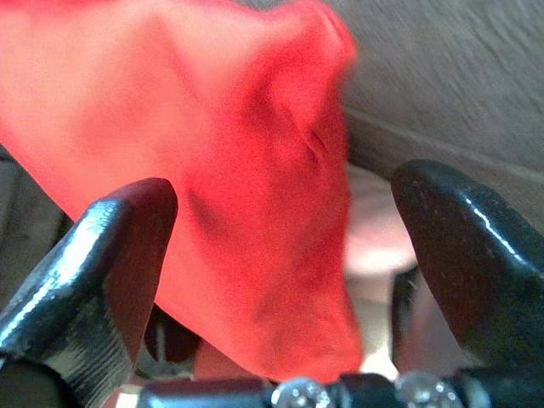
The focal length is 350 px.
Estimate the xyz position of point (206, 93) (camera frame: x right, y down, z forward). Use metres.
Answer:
(-0.019, -0.030, 0.100)

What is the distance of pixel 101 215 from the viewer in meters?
0.067

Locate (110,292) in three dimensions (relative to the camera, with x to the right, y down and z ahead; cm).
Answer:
(-2.9, 1.8, 6.2)

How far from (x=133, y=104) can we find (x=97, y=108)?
0.016m

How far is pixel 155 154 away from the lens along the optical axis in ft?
0.380

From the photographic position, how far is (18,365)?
0.168 ft

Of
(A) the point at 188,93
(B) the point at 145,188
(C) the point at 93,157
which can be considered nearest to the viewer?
(B) the point at 145,188

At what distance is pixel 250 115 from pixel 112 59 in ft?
0.191

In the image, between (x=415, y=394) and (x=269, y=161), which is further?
(x=269, y=161)

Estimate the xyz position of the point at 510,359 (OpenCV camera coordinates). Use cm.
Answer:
(4.3, 2.9, 6.1)

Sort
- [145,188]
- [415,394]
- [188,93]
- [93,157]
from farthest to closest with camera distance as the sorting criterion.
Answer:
[93,157] → [188,93] → [145,188] → [415,394]

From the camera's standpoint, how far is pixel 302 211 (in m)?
0.112

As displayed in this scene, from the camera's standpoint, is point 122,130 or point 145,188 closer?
point 145,188

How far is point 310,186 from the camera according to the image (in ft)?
0.354

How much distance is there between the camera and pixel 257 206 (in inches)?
4.27

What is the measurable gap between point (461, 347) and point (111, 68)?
12.9 centimetres

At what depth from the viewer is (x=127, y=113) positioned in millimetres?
117

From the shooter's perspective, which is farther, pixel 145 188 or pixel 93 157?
pixel 93 157

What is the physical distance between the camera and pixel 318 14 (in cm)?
8.6

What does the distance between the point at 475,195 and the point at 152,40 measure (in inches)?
3.97

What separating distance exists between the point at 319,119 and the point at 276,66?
1.8 centimetres

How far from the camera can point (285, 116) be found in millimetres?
94

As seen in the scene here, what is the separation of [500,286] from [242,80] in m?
0.073
